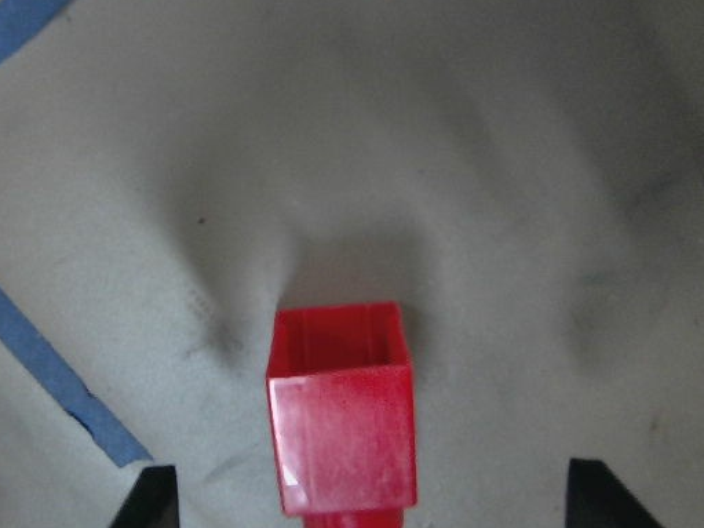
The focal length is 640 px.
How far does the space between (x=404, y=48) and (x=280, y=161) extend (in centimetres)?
3.7

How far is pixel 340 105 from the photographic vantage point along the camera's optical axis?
0.470 ft

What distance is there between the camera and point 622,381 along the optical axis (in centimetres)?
17.3

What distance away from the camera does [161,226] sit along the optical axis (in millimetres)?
152

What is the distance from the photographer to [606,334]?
0.168 metres

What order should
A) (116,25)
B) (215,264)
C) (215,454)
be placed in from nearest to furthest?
1. (116,25)
2. (215,264)
3. (215,454)

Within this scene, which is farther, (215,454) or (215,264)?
(215,454)

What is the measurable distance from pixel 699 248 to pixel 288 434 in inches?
4.26

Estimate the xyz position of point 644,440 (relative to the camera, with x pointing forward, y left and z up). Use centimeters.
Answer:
(18.0, -8.0, -4.8)

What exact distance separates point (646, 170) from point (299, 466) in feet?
0.342

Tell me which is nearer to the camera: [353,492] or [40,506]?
[353,492]

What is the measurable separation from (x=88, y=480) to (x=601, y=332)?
0.145 meters

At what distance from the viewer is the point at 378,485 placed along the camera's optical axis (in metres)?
0.143

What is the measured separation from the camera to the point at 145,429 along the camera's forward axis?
0.568ft

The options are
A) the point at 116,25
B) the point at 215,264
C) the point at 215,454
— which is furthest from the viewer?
the point at 215,454

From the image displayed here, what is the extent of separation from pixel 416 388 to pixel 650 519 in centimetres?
6.4

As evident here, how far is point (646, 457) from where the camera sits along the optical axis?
0.182 meters

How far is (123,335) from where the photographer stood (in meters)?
0.162

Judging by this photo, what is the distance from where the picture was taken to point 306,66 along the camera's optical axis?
140 mm

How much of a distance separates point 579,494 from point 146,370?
0.353ft

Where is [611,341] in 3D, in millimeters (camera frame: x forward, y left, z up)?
(168, -66, -20)

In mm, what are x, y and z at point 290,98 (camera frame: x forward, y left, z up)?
(142, 14, 37)

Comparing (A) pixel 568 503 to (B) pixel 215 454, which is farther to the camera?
(B) pixel 215 454
